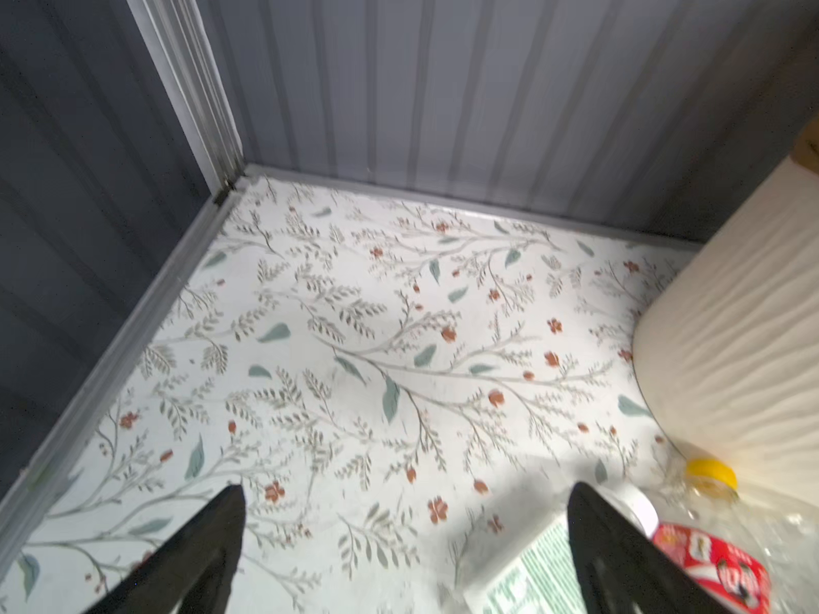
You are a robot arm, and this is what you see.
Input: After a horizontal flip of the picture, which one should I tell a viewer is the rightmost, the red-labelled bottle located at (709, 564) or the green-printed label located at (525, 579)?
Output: The green-printed label
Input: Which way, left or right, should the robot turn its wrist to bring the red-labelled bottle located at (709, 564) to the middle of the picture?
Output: Right
